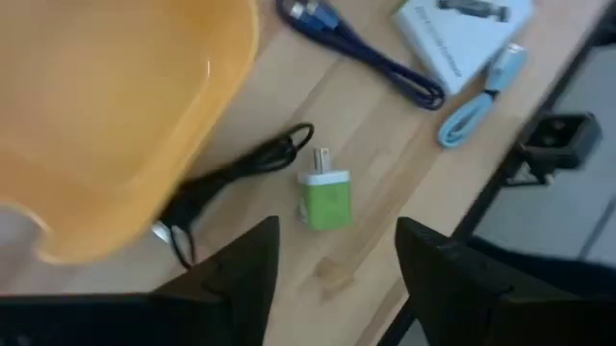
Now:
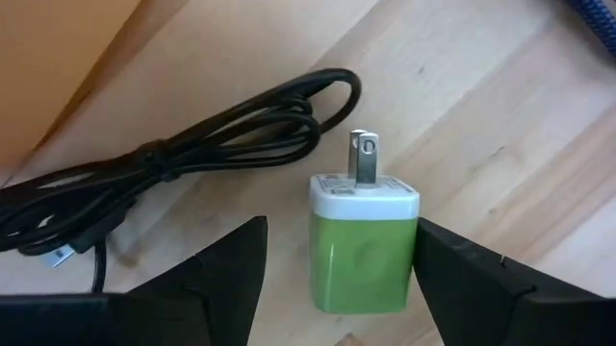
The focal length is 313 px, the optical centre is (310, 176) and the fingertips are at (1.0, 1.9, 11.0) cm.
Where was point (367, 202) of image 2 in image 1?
[328, 176]
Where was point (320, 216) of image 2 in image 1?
[309, 184]
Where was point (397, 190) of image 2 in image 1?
[340, 170]
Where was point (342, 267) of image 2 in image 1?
[321, 206]
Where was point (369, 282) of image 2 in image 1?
[333, 211]
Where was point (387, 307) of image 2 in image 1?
[343, 222]
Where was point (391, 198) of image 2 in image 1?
[338, 173]
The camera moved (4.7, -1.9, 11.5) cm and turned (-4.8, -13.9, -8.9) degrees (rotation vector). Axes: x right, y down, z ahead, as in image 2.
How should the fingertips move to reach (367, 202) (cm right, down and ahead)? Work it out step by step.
In image 1: (328, 176)
Lens distortion: small
With the camera's turn undone = (328, 176) rotated by (4.8, 13.9, 8.9) degrees = (409, 158)
Shift in y = 158 − 202 = -44 px
Pixels from centre = 158 − 176 = -18 px
Depth = (focal length × move down − pixels from centre × move ahead) / shift = (313 × (-1.9) − (-18) × 11.5) / (-44) = (-594.7 − (-207)) / (-44) = -387.7 / (-44) = 8.8 cm
Right of the camera = (x − centre x) × depth / focal length = (367 − 310) × 8.8 / 313 = 1.6 cm
Down from the camera = (y − centre y) × depth / focal length = (202 − 176) × 8.8 / 313 = 0.7 cm
From the fingertips = (right, down, depth) − fingertips = (1.6, 0.7, 8.8) − (1.0, 1.9, 11.0) = (0.6, -1.2, -2.2) cm
Between the fingers? no
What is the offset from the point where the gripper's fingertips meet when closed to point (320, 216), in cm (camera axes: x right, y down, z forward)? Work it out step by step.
In image 1: (309, 184)
Lens distortion: small
With the camera's turn undone = (309, 184) rotated by (4.8, 13.9, 8.9) degrees = (387, 163)
Shift in x = 387 − 320 = 67 px
Pixels from centre = 387 − 310 = 77 px
Depth = (focal length × move right − pixels from centre × move ahead) / shift = (313 × 4.7 − 77 × 11.5) / 67 = (1471.1 − 885.5) / 67 = 585.6 / 67 = 8.7 cm
Right of the camera = (x − centre x) × depth / focal length = (320 − 310) × 8.7 / 313 = 0.3 cm
Down from the camera = (y − centre y) × depth / focal length = (216 − 176) × 8.7 / 313 = 1.1 cm
From the fingertips = (right, down, depth) − fingertips = (0.3, 1.1, 8.7) − (1.0, 1.9, 11.0) = (-0.7, -0.8, -2.3) cm
Between the fingers? maybe
